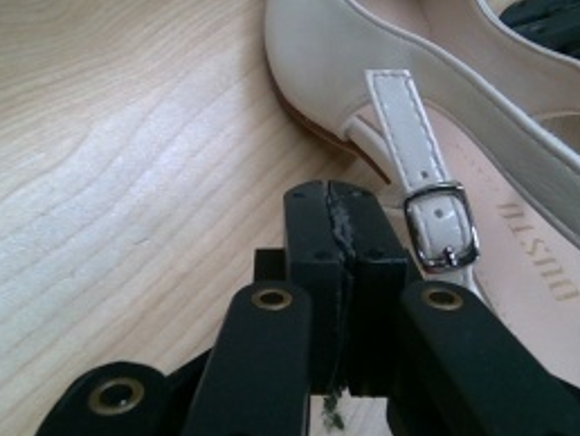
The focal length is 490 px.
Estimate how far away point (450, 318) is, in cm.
6.8
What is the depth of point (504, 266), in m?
0.196
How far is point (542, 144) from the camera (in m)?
0.100
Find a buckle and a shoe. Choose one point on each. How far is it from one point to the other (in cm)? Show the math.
Buckle: at (452, 259), depth ≈ 9.9 cm
Shoe: at (556, 187), depth ≈ 10.0 cm
Offset in the image plane ≈ 2.6 cm
Depth offset = 10.0 - 9.9 = 0.1 cm
Distance = sqrt(offset in the image plane^2 + depth offset^2) = sqrt(2.6^2 + 0.1^2) = 2.6 cm
